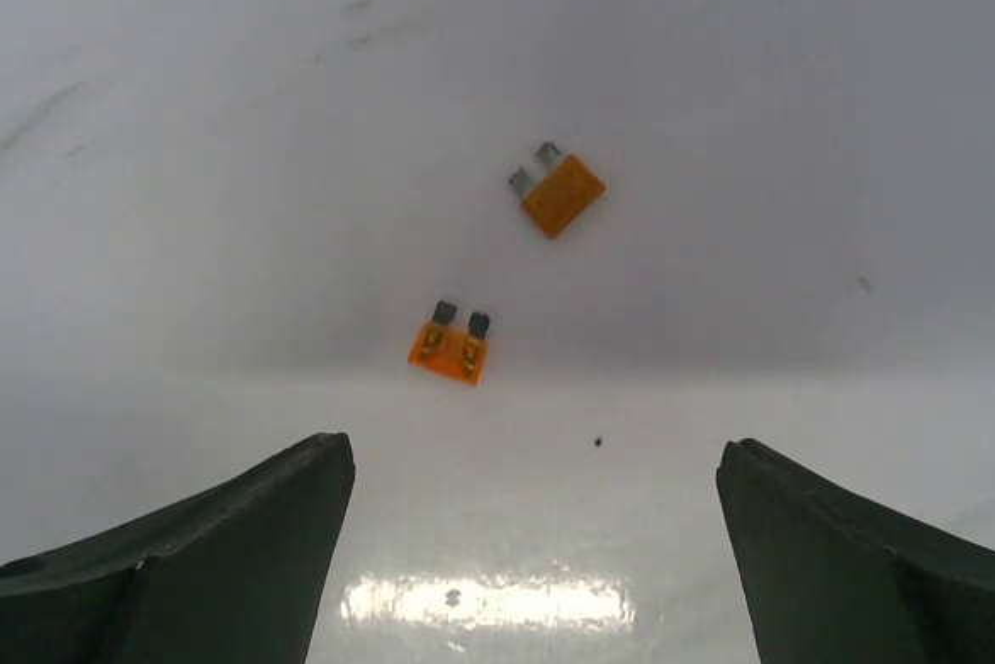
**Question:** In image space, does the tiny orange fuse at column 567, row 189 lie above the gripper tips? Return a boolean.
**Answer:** True.

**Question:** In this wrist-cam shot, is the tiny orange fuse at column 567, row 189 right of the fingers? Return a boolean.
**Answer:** true

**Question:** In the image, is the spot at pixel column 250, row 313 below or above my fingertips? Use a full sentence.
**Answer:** In the image, the spot at pixel column 250, row 313 is above the fingertips.

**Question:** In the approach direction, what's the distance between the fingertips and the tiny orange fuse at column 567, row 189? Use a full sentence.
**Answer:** The forward distance from the fingertips along the approach axis to the tiny orange fuse at column 567, row 189 is 6.0 cm.

